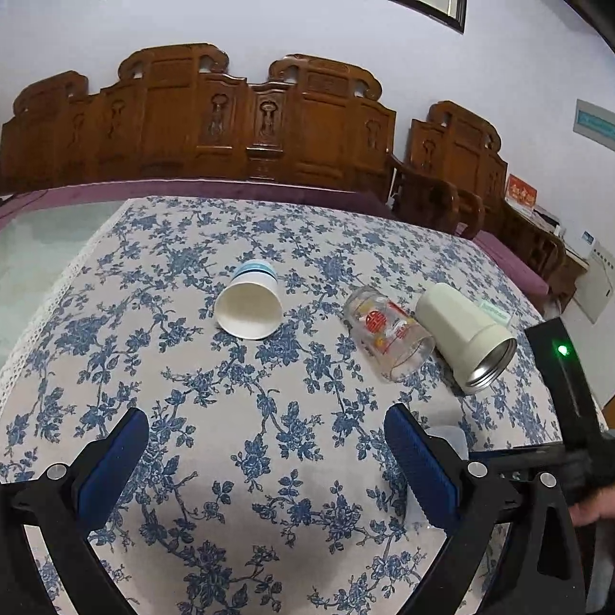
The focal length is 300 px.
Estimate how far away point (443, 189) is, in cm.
76.9
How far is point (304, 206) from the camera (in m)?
0.661
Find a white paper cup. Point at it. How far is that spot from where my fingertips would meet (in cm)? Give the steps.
Where the fingertips would meet: pixel (266, 402), depth ≈ 13.1 cm
White paper cup: pixel (247, 310), depth ≈ 31.0 cm
Forward = object depth - fingertip depth = 31.0 - 13.1 = 17.9 cm
Right of the fingertips ≈ -2.0 cm
Down from the fingertips ≈ -5.1 cm
Total distance = √(forward² + right² + down²) = √(17.9² + (-2.0)² + (-5.1)²) = 18.7 cm
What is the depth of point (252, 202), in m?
0.648
